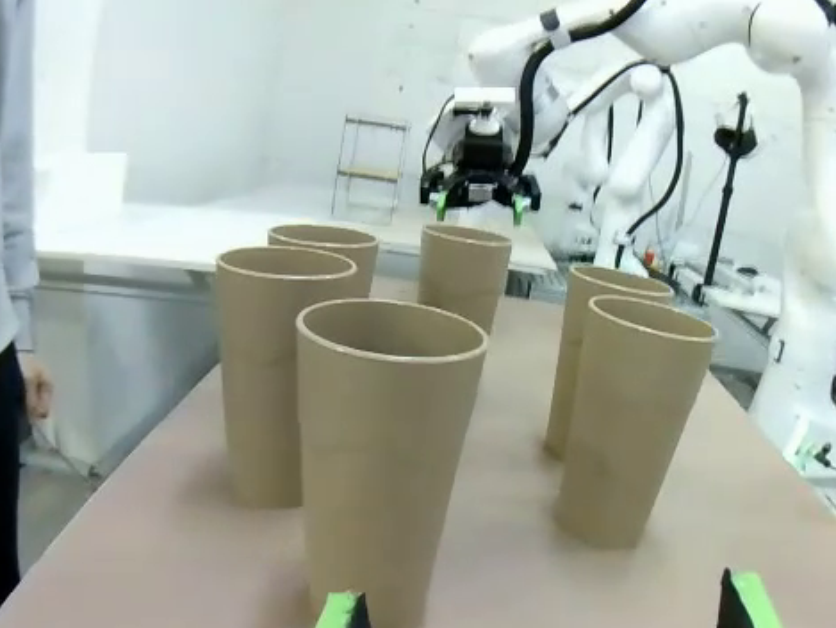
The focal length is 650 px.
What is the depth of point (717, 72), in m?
3.117
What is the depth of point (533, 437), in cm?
58.4
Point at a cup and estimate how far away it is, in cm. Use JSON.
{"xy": [389, 366], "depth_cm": 25.2}
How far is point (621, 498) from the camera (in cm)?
41.9
